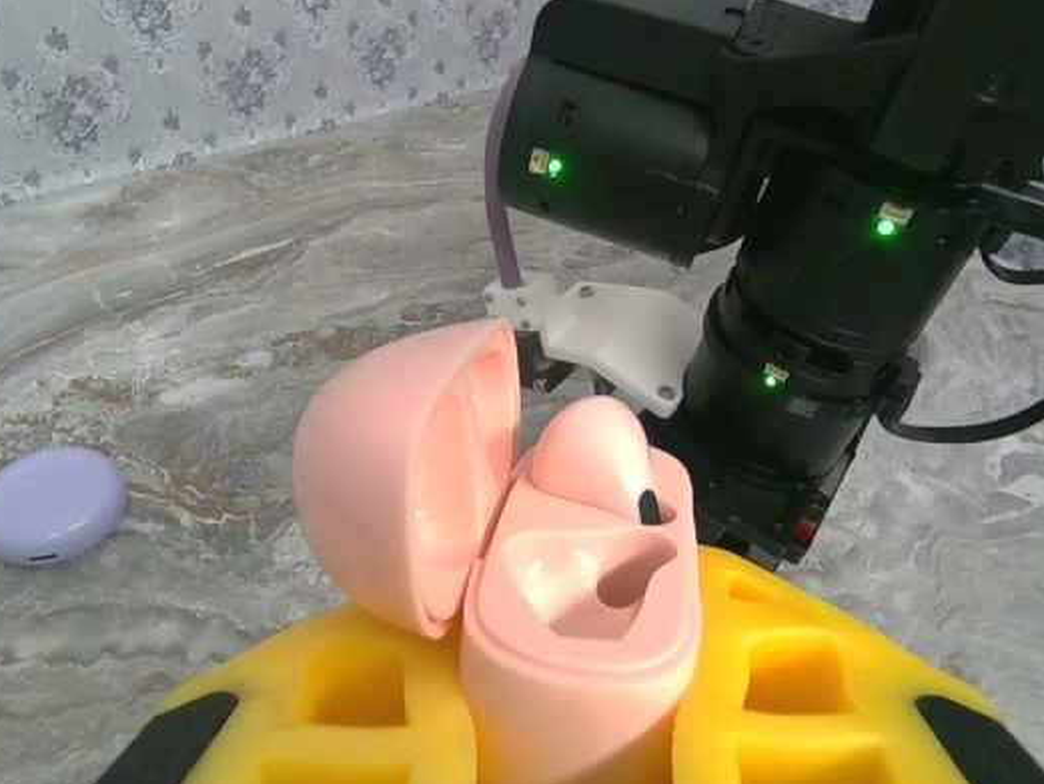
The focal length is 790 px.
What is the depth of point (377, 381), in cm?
7.0
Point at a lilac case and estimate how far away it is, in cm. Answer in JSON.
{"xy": [57, 500], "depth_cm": 29.2}
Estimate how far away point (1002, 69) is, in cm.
15.1
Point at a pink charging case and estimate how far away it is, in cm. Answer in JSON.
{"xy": [421, 520], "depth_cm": 6.5}
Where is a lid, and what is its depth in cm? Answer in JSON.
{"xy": [409, 436], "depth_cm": 6.2}
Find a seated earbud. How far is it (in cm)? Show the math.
Position in the image: (592, 460)
Edges: (591, 506), (623, 406)
Apparent span = √((623 − 591)² + (506 − 406)²) = 105 px
Real span ≈ 1.2 cm
Depth = focal length × real span ÷ apparent span = 790 × 1.2 ÷ 105 = 9.0 cm
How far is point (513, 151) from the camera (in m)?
0.209
